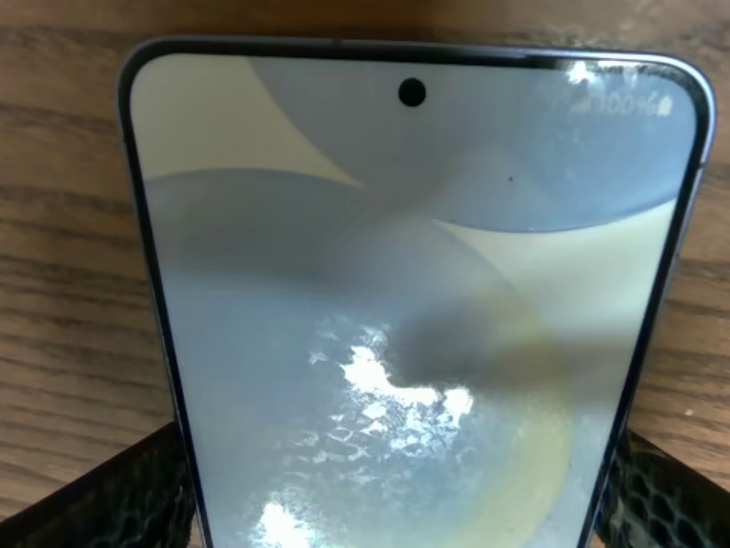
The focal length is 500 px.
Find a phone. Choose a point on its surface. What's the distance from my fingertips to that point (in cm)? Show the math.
Where the fingertips would meet: pixel (401, 450), depth ≈ 9.5 cm
Phone: pixel (412, 200), depth ≈ 6.4 cm
Ahead = object depth - fingertip depth = 6.4 - 9.5 = -3.1 cm
Right of the fingertips ≈ 0.2 cm
Down from the fingertips ≈ -4.3 cm
Straight-line distance = √(ahead² + right² + down²) = √((-3.1)² + 0.2² + (-4.3)²) = 5.3 cm
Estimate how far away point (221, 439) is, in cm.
8.3
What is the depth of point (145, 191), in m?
0.065
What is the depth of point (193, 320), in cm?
7.3
